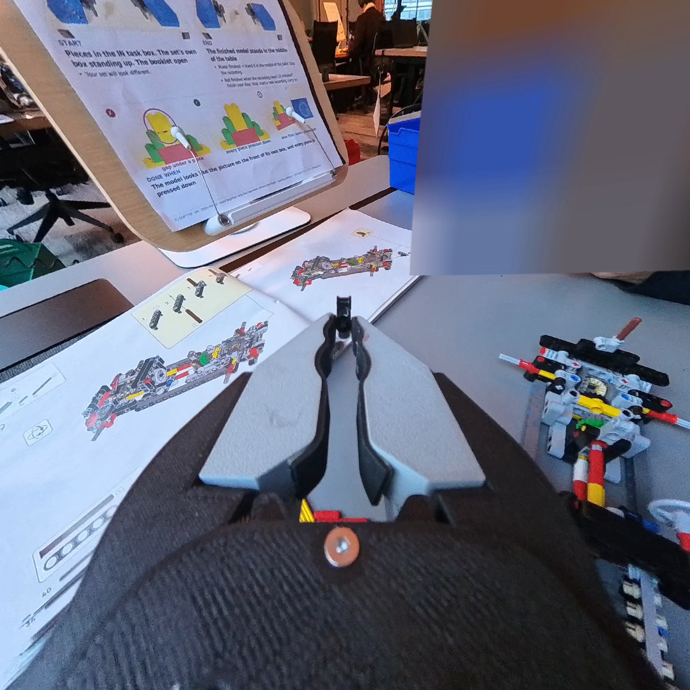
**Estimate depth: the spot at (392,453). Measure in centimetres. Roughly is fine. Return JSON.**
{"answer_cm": 7}

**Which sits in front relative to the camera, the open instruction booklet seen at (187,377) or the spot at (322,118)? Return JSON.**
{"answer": "open instruction booklet seen at (187,377)"}

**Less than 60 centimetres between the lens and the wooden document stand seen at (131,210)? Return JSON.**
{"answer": true}

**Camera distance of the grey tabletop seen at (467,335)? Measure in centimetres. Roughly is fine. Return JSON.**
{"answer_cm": 29}

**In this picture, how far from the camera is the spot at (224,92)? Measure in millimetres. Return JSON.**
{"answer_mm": 321}

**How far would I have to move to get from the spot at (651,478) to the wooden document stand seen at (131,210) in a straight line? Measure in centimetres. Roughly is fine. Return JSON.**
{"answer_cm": 46}

